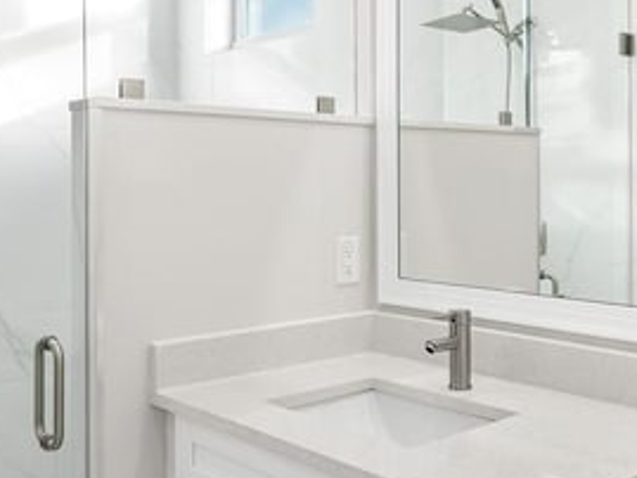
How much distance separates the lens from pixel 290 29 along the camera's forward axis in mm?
2065

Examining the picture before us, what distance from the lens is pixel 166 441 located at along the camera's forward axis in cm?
167

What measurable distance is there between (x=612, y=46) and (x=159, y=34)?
970 millimetres

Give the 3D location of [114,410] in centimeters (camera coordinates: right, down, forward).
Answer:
(-39, 33, 161)

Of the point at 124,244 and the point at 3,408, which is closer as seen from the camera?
the point at 124,244

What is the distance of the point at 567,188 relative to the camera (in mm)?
1623

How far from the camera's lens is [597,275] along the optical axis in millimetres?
1567

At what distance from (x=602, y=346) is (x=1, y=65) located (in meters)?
1.45

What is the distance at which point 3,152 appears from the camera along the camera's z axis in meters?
1.85

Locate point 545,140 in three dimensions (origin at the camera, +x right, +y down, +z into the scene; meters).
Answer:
(0.48, -0.21, 1.65)

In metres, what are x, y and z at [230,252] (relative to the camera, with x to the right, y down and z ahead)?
(-0.18, 0.03, 1.74)

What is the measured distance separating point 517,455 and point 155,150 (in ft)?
2.96

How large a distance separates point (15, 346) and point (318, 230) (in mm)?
731

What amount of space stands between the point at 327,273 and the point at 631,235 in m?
0.73

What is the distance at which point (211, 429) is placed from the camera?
151cm

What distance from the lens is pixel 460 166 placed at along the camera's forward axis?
1864 millimetres

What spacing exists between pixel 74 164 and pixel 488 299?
3.01 feet

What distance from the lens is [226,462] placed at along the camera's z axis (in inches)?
58.6

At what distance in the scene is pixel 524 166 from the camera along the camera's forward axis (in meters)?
1.72

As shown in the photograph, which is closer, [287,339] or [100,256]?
[100,256]
